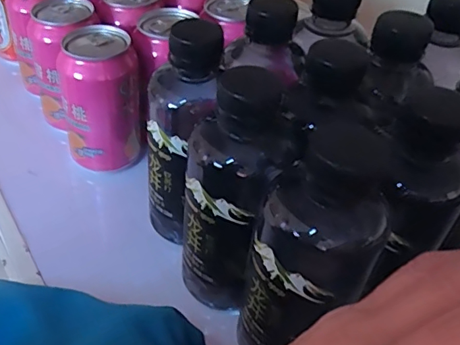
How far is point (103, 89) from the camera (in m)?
0.382
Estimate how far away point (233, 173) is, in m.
0.269
